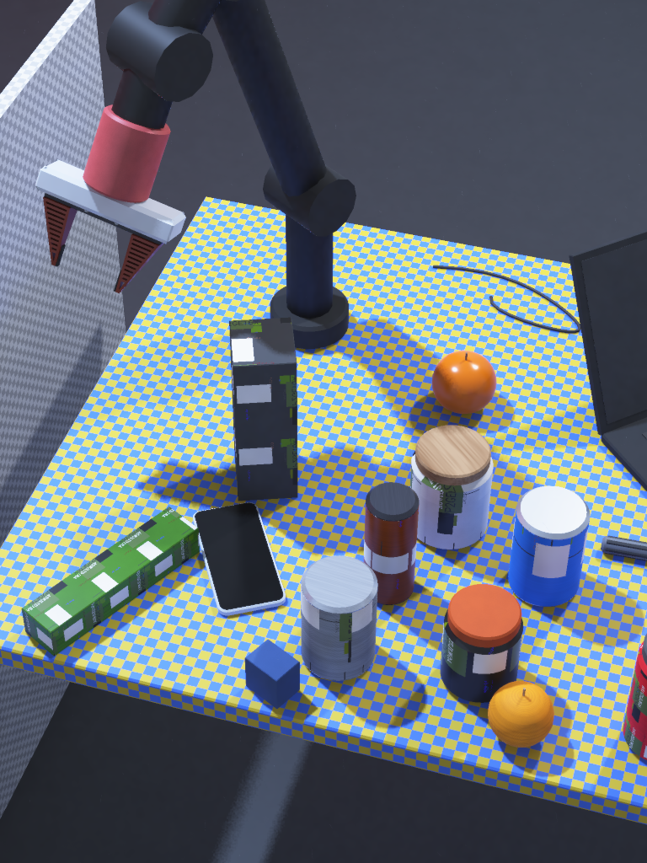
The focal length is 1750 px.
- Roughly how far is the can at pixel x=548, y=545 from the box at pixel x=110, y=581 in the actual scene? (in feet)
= 1.5
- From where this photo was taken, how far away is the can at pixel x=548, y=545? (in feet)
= 5.7
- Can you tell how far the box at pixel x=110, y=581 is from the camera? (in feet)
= 5.8
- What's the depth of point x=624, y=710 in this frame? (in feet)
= 5.6
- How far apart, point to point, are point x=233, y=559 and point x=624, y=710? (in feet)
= 1.4
